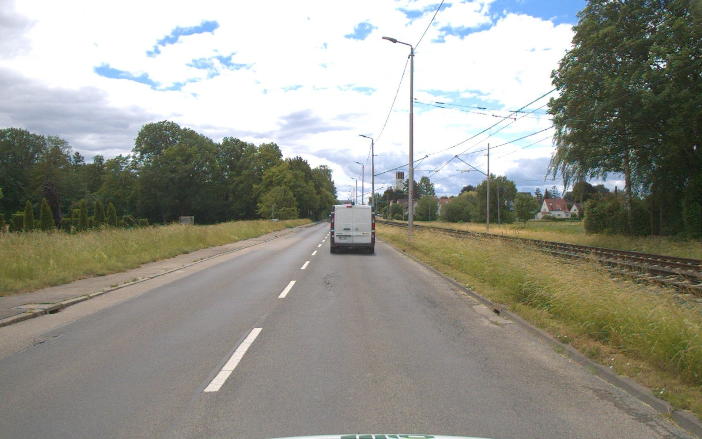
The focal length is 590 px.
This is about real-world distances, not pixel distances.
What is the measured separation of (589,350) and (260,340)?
3856mm

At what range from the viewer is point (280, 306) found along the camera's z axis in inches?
393

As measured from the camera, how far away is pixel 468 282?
1300 cm

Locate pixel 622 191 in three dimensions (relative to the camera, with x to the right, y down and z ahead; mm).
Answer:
(19320, -1714, 42983)

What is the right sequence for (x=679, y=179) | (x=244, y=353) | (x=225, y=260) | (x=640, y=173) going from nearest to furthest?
1. (x=244, y=353)
2. (x=225, y=260)
3. (x=679, y=179)
4. (x=640, y=173)

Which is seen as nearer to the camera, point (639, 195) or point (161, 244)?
point (161, 244)

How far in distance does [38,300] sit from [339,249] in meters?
14.1

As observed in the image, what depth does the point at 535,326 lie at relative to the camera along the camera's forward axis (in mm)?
8186

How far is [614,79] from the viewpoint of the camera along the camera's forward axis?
33023mm

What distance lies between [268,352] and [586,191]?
143 feet

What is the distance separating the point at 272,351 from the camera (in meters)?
6.70

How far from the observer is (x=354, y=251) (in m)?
25.4

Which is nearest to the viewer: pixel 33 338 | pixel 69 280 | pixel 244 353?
pixel 244 353

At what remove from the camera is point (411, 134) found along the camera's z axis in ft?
87.5

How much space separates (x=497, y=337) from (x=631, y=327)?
2.20 m

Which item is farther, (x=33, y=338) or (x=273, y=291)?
(x=273, y=291)

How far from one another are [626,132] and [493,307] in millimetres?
29601

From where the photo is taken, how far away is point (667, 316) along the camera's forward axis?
5603 mm

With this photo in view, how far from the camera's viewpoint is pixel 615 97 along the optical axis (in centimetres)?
3169

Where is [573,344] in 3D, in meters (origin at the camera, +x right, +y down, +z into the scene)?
(2.59, 1.46, 7.05)

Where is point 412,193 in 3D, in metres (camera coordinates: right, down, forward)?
(2.49, -0.96, 26.57)

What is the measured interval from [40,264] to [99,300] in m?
3.74

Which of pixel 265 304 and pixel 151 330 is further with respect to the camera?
pixel 265 304
